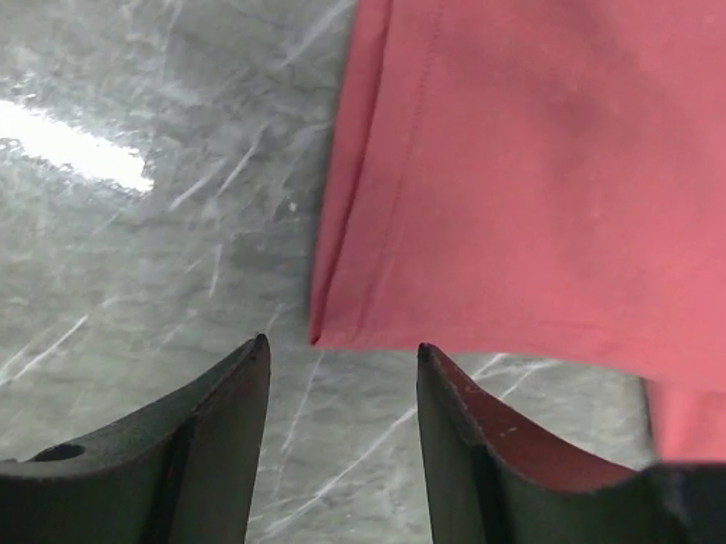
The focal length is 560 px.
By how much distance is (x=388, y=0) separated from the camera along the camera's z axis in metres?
0.167

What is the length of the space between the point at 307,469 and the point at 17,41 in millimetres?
187

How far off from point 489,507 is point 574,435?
233mm

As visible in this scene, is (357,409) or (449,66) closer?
(449,66)

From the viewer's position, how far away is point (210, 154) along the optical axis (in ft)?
0.573

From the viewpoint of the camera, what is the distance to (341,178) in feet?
0.613

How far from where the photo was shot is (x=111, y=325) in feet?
0.630

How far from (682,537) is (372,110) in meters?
0.164

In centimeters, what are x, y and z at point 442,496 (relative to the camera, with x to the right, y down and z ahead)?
(1.5, 4.2, 10.2)

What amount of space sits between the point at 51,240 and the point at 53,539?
14.6 centimetres

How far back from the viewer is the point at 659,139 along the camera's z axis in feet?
0.685

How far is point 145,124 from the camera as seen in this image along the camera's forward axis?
16.7cm

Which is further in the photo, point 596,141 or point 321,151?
point 596,141

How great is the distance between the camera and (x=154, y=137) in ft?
0.554

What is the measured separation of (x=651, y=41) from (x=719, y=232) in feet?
0.305

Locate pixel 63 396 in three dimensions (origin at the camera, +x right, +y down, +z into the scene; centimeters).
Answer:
(-10.9, 4.5, 20.0)

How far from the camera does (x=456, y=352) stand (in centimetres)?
23.1

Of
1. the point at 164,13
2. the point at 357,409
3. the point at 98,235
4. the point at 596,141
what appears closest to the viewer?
the point at 164,13

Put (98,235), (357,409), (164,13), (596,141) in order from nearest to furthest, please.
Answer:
(164,13)
(98,235)
(596,141)
(357,409)

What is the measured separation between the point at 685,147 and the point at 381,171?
12.1 centimetres

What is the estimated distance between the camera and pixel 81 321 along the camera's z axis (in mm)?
189

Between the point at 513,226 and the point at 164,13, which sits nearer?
the point at 164,13

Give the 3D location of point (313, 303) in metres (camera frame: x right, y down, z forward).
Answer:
(-0.018, 0.011, 0.203)
